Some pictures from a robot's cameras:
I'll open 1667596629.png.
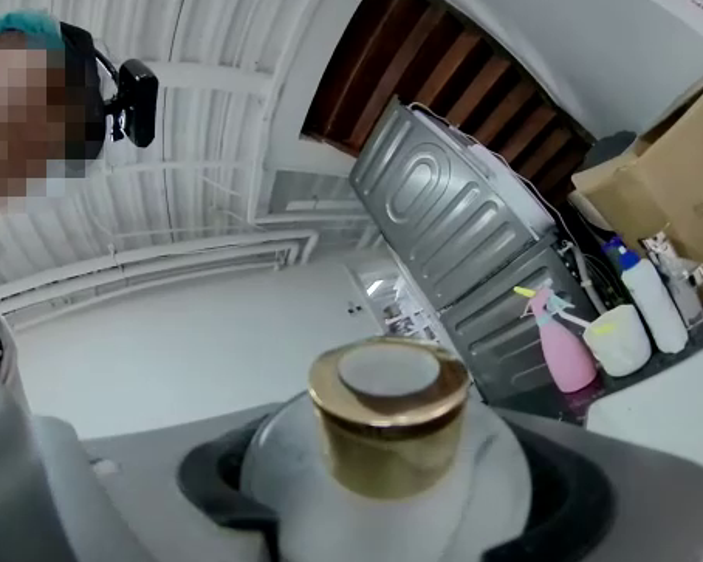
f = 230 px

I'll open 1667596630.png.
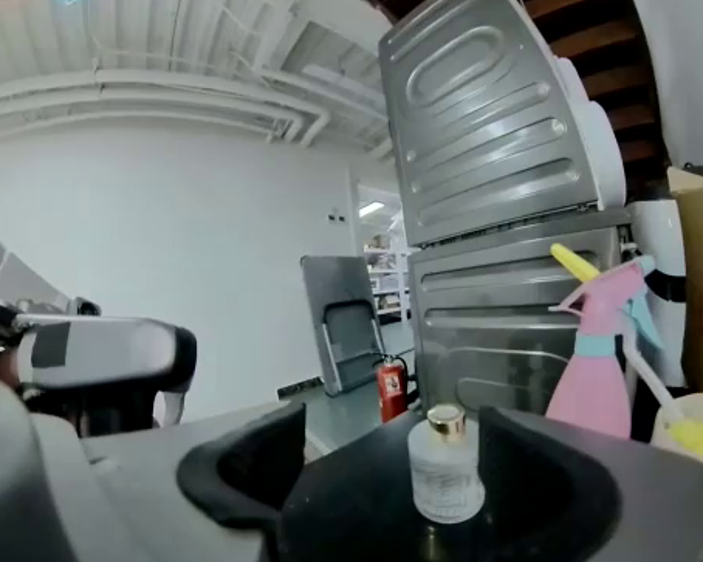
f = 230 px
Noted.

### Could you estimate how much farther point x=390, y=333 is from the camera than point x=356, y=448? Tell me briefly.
14.1 feet farther.

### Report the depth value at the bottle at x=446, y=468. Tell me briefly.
0.5 feet from the camera.

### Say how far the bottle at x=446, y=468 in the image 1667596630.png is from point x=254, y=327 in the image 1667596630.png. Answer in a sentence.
I get 6.0 feet.

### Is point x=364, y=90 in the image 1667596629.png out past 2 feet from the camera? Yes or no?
yes

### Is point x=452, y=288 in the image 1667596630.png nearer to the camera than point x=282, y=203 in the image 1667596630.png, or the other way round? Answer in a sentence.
Point x=452, y=288 in the image 1667596630.png is closer to the camera.

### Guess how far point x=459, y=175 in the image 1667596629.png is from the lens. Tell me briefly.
2.4 feet or so.

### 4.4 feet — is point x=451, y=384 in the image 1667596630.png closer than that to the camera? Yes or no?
yes

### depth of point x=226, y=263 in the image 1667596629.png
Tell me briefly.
7.1 feet or so.

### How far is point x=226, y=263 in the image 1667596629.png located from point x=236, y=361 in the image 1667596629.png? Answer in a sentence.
My estimate is 3.0 feet.

